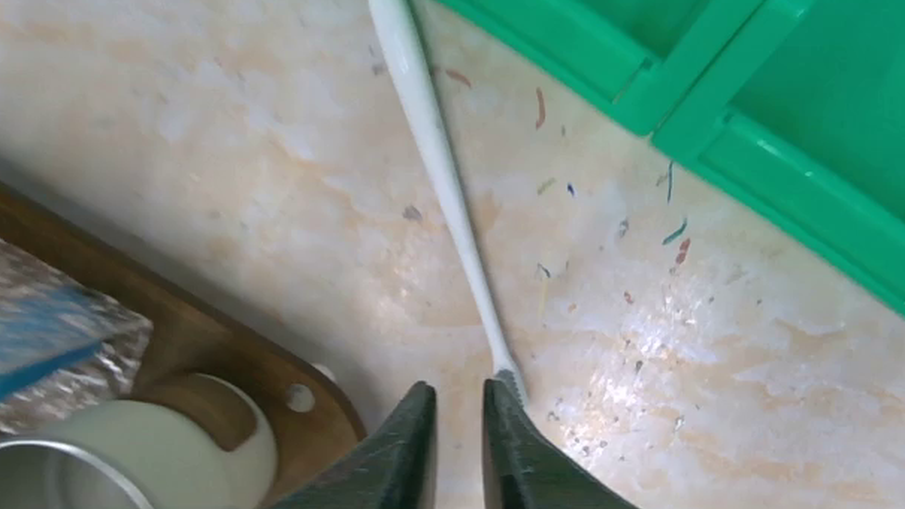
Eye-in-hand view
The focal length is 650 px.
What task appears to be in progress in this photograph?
Picking up a slender white object
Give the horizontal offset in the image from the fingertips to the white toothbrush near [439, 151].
left 1.0 centimeters
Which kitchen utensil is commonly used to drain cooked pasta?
A colander
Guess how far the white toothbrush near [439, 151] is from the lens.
~25.6 centimeters
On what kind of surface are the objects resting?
The objects are resting on a pale, mottled surface with beige patches and small coloured marks.
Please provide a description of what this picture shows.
A dark two-fingered gripper is positioned at the end of a slender white object on a pale mottled surface, with green plastic containers at the upper right and a brown tray holding a pale mug and a shiny wrapped item at the lower left.
